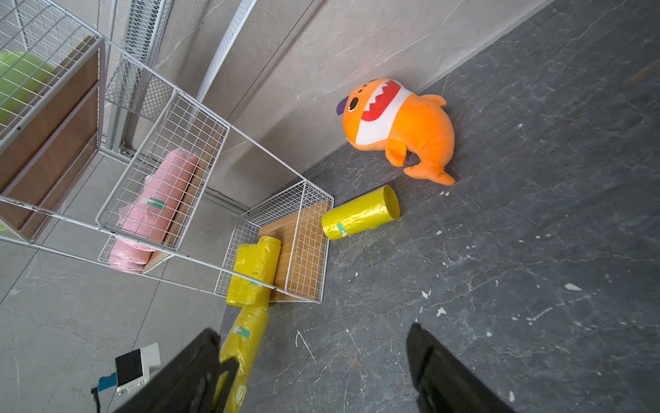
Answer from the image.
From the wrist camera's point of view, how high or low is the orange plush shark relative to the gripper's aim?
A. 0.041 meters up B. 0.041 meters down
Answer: A.
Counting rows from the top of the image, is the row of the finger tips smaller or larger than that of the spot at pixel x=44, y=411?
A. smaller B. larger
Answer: A.
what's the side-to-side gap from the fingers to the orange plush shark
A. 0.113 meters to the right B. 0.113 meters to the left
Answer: A.
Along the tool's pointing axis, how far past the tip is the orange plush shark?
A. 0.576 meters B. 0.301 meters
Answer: B.
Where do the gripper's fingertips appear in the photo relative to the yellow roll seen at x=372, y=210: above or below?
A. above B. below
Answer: B.
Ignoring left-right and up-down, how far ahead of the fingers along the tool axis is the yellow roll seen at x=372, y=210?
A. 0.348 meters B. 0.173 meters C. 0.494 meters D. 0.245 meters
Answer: D.
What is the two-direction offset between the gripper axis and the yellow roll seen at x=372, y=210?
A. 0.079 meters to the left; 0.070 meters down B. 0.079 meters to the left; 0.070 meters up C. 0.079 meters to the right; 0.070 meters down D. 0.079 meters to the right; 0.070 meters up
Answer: C.
